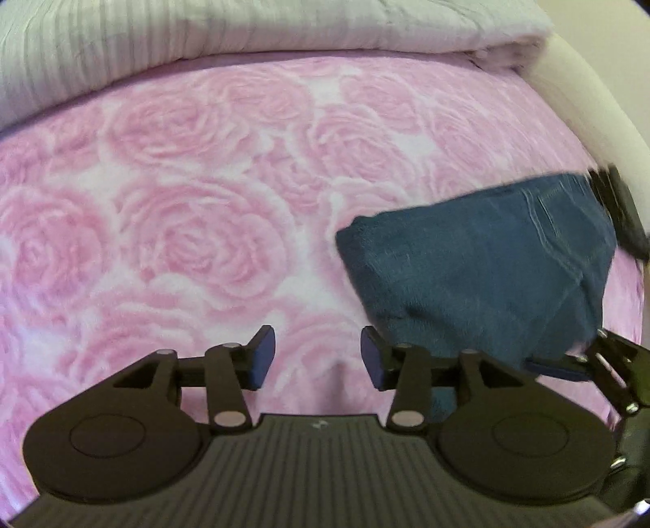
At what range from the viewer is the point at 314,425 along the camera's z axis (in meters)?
0.061

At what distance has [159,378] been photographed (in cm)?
7.5

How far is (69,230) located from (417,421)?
210mm

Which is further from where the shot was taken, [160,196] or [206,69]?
[206,69]

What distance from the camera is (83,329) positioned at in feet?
0.410

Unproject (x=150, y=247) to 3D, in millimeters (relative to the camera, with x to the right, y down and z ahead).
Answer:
(-103, -13, 157)

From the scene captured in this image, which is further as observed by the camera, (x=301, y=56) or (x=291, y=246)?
(x=301, y=56)

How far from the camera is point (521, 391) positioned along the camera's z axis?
0.207 feet

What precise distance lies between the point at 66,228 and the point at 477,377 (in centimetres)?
22.8

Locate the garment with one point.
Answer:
(479, 260)

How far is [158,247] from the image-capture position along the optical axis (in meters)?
0.159

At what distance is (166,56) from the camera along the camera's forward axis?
0.704ft

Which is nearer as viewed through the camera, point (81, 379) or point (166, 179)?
point (81, 379)

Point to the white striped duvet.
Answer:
(243,36)

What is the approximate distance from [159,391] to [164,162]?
0.171 metres

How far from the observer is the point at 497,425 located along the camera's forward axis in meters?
0.053

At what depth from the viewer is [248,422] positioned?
6.2cm

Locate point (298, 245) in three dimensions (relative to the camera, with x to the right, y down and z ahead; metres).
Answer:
(-0.016, -0.014, 0.190)

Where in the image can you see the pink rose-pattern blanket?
(195, 227)

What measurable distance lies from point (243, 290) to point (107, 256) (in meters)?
0.088
